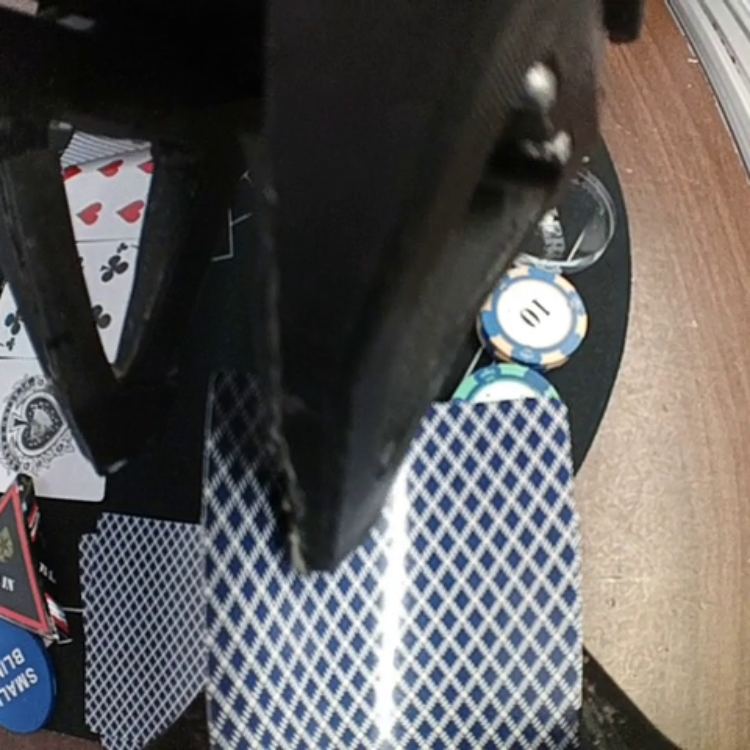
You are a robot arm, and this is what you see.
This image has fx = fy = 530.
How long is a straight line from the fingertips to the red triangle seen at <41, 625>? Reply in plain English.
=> Measured from the fingertips, the red triangle seen at <41, 625> is 15.2 cm away.
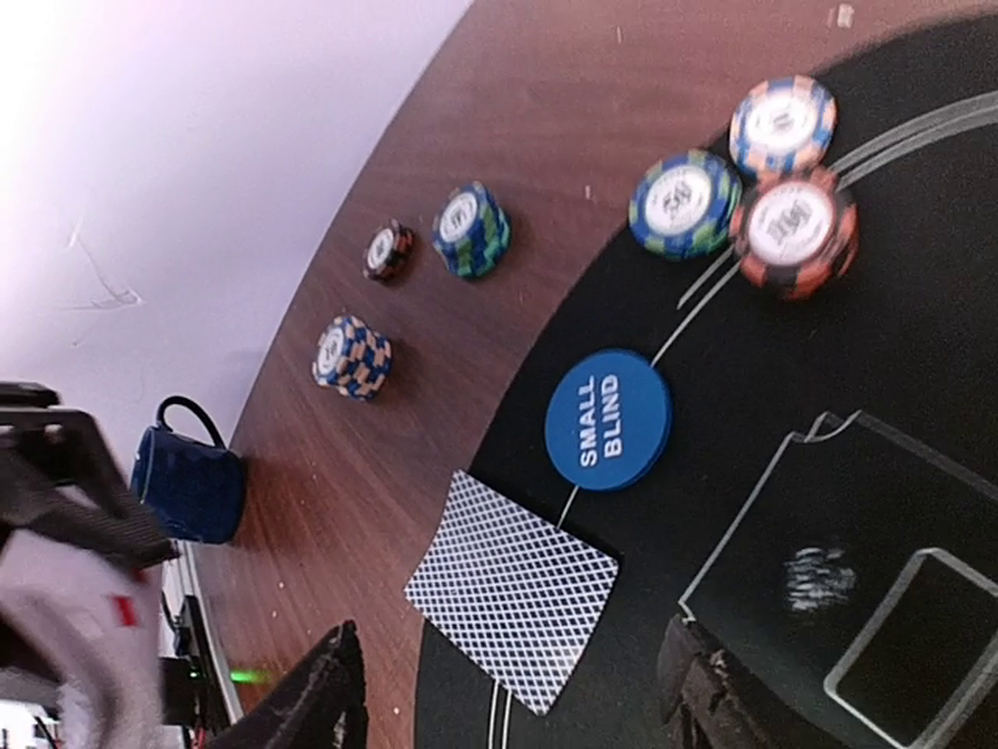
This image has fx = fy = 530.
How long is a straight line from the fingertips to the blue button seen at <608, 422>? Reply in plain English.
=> Measured from the fingertips, the blue button seen at <608, 422> is 9.5 cm away.
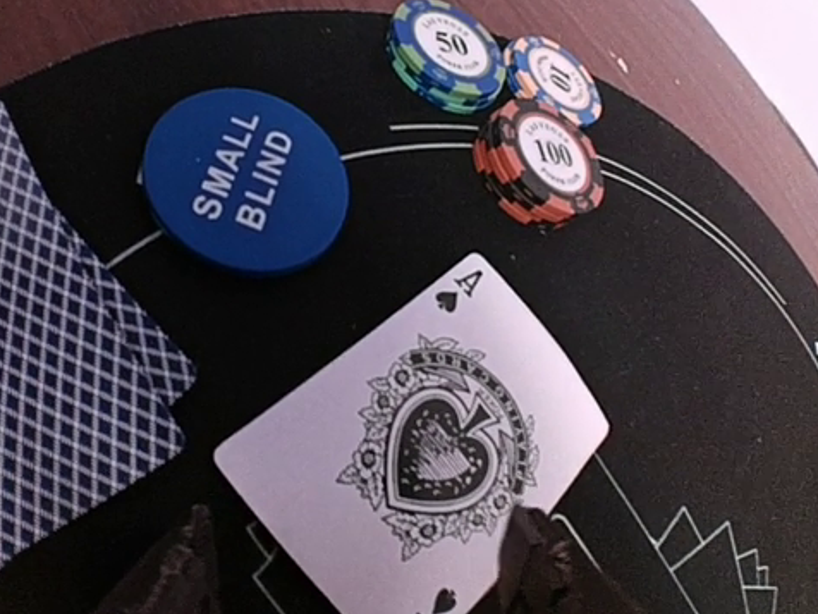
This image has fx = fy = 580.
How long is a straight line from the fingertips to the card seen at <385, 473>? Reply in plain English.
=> Measured from the fingertips, the card seen at <385, 473> is 2.2 cm away.
